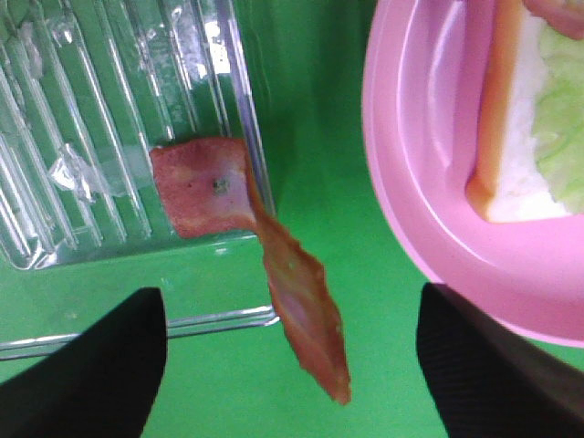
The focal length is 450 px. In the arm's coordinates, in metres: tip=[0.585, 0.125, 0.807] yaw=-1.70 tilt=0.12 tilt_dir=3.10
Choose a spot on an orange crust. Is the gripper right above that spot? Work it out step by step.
Orange crust: at (481, 187)
Going straight down, the gripper lands at: (289, 317)
Error right in the image ≈ 0.072 m
Error up in the image ≈ 0.011 m
Image right, in the arm's axes = (cos(yaw), sin(yaw)) = (cos(-1.70), sin(-1.70)) = (-0.129, -0.992)
Image up, in the arm's axes = (-sin(yaw), cos(yaw)) = (0.992, -0.129)
Move = error right × image right + error up × image up = 0.072 × (-0.129, -0.992) + 0.011 × (0.992, -0.129) = (0.002, -0.073) m
New position = tip + move = (0.585, 0.125) + (0.002, -0.073) = (0.587, 0.052) m
Distance to move = √(0.002² + (-0.073)²) = 0.073 m
Lined up (within 0.02 m)? 0.073 ≥ 0.02, so no
